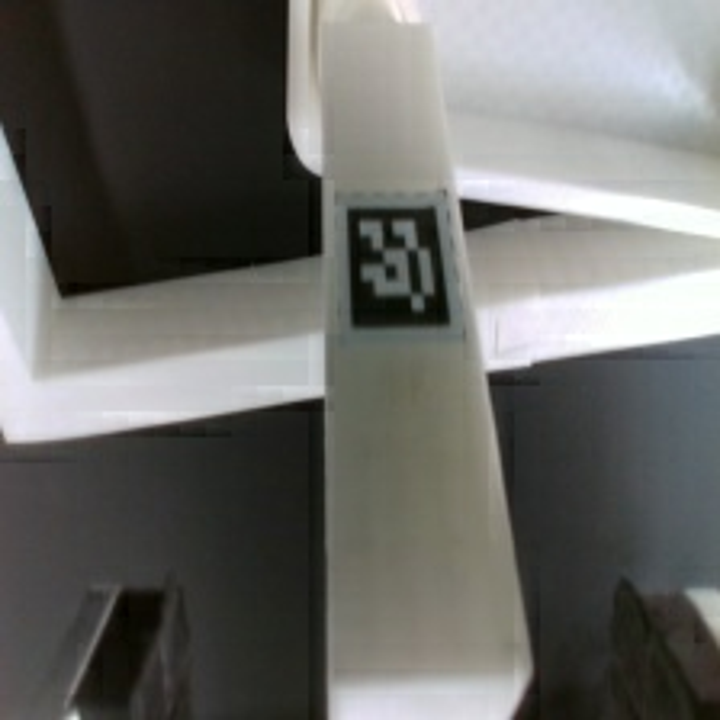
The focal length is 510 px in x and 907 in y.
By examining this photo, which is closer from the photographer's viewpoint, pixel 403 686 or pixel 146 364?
pixel 403 686

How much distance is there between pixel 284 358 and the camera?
20.2 cm

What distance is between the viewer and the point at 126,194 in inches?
8.10

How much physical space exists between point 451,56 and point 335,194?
9.3 centimetres

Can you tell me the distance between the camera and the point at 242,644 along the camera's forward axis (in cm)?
33.4

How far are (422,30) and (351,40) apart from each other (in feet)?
0.063

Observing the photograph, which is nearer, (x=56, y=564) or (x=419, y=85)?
(x=419, y=85)

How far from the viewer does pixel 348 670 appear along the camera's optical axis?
0.249ft

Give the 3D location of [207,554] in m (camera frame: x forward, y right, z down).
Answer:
(0.297, -0.092, 0.066)

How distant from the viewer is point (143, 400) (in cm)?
20.5

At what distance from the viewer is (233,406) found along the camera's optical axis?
0.210 m

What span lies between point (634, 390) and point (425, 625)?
0.228 m

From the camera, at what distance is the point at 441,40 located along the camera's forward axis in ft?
0.607

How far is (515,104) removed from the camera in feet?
0.642

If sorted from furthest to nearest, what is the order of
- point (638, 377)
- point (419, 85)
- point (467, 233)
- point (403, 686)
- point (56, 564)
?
1. point (56, 564)
2. point (638, 377)
3. point (467, 233)
4. point (419, 85)
5. point (403, 686)

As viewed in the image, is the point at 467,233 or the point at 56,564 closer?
the point at 467,233

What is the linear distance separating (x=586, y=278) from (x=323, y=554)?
0.567ft

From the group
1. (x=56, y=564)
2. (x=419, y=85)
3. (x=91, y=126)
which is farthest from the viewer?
(x=56, y=564)

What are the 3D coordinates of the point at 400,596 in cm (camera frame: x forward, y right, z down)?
(8.0, 0.6, 2.1)

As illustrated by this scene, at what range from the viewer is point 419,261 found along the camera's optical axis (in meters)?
0.106

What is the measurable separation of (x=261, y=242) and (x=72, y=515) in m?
0.151

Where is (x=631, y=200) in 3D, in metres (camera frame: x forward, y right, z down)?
(0.185, 0.097, -0.031)

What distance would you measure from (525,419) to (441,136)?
16.9cm
